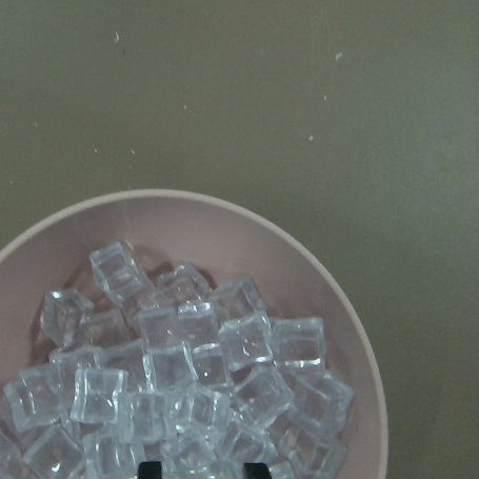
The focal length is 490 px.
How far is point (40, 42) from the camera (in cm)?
34.0
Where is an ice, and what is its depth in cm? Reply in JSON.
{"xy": [99, 386], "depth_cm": 23.6}
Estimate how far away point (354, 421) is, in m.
0.234
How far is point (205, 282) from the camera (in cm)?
27.7
